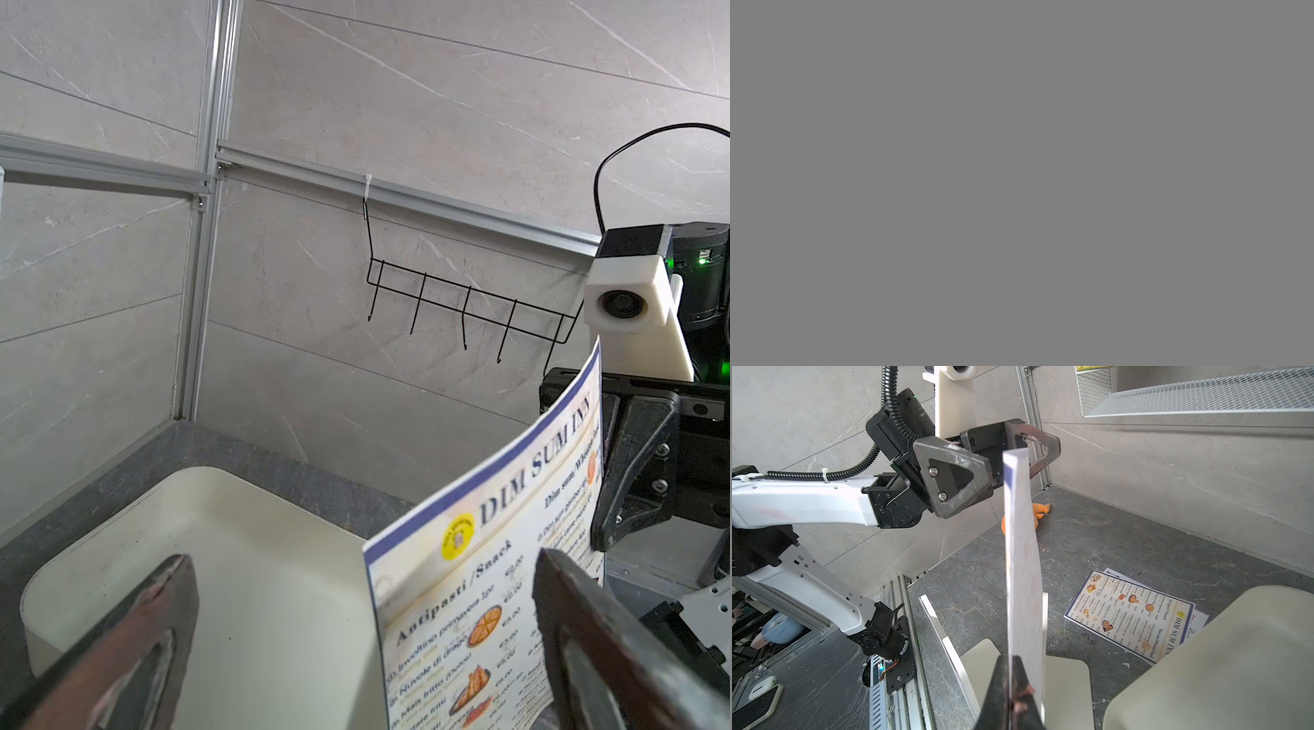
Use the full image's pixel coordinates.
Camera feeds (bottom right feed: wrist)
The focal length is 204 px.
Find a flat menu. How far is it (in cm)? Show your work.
Location: (1129, 612)
Endpoints: (1115, 644), (1146, 586)
Apparent size = sqrt((1146 - 1115)^2 + (644 - 586)^2) = 66 px
Physical size: about 14.3 cm
Distance from the camera = focal length * physical size / apparent size = 204 * 14.3 / 66 = 44.2 cm
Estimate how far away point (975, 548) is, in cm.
76.0
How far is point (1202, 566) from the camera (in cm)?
44.0
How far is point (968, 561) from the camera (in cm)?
72.4
